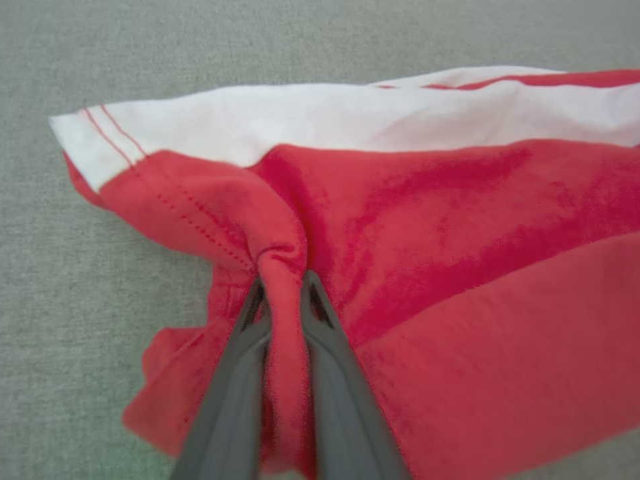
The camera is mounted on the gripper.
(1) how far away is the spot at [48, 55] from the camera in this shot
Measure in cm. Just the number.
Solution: 13.6
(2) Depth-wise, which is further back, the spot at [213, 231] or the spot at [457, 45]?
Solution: spot at [457, 45]
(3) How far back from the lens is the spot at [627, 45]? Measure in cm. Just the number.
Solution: 23.4
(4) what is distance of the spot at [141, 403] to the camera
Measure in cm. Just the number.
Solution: 8.7
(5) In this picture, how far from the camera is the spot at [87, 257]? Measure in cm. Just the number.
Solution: 10.2
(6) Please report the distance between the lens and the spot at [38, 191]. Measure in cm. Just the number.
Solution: 10.8
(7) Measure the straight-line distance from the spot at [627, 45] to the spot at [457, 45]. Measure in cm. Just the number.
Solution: 14.3
